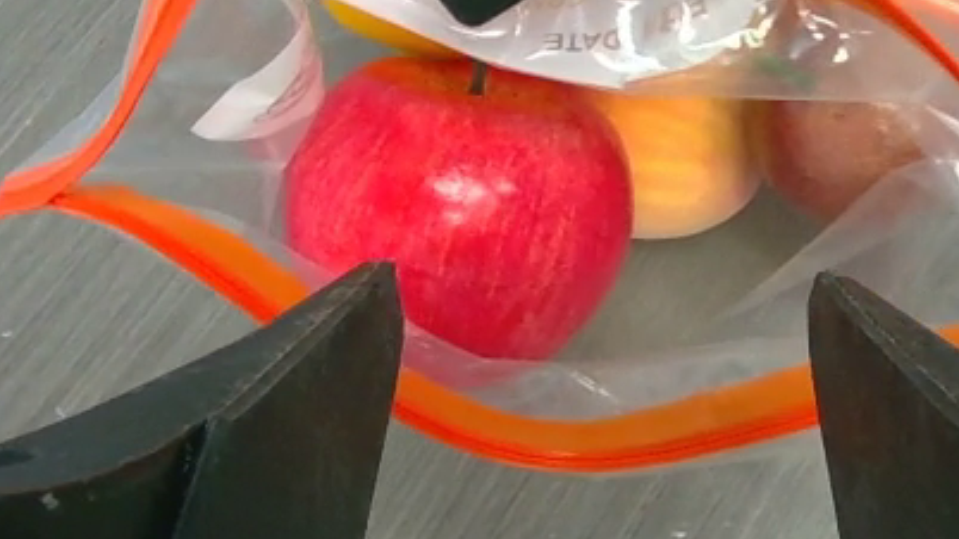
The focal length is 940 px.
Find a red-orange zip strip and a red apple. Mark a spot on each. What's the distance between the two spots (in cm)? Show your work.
Red-orange zip strip: at (640, 430), depth ≈ 18.3 cm
Red apple: at (463, 201), depth ≈ 18.5 cm
Gap across the image ≈ 5.7 cm
Depth gap = 18.5 - 18.3 = 0.2 cm
Straight-line distance = √(gap across the image² + depth gap²) = √(5.7² + 0.2²) = 5.7 cm
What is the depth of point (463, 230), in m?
0.185
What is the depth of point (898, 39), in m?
0.151
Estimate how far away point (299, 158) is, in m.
0.197
